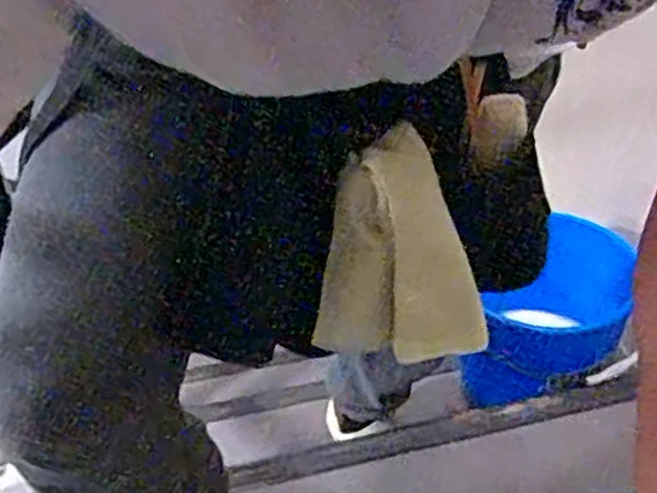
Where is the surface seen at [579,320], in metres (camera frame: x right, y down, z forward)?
(0.316, 0.093, 0.971)

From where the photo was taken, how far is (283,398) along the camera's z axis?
1.138 metres

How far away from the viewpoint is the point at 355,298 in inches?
21.95

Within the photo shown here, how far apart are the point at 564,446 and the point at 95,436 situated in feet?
1.759

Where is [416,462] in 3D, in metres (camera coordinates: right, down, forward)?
(0.100, 0.245, 0.888)

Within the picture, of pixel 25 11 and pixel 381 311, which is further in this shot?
pixel 381 311

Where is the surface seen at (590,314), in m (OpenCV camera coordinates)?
(0.329, 0.085, 0.969)

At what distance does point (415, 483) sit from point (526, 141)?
1.568 ft

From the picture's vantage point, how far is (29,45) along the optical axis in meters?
0.232

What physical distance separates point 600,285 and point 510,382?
0.571 ft

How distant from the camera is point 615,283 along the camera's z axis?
0.972 meters

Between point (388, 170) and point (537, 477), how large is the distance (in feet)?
1.585

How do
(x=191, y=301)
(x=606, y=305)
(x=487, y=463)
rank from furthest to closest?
(x=606, y=305)
(x=487, y=463)
(x=191, y=301)

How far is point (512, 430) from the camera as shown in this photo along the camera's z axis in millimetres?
893

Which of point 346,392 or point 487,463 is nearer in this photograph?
point 487,463

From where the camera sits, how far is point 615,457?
819mm

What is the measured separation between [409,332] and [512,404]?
1.410ft

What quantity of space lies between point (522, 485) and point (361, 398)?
247 mm

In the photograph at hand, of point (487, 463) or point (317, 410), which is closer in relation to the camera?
point (487, 463)

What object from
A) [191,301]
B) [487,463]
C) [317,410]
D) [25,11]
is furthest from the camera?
[317,410]

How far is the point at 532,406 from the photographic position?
3.003ft

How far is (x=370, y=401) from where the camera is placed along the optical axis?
100.3 centimetres

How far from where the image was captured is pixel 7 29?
224 millimetres
